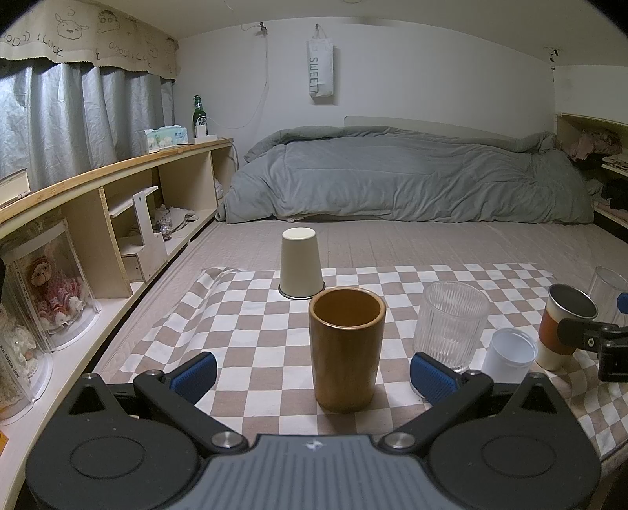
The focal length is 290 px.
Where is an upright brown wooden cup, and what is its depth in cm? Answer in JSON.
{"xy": [346, 349], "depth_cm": 25.0}
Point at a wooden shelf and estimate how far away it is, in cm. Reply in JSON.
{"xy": [98, 204], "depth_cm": 44.8}
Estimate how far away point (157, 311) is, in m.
0.554
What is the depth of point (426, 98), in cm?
120.9
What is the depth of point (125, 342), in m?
0.467
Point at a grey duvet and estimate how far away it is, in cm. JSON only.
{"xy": [412, 176], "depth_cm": 108.4}
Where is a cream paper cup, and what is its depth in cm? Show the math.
Position in the image: (300, 262)
Edges: (302, 227), (302, 299)
Span in pixels = 299 - 227 = 72 px
True span: about 12.3 cm
Distance from the camera = focal length * true span / span in pixels = 290 * 12.3 / 72 = 49.5 cm
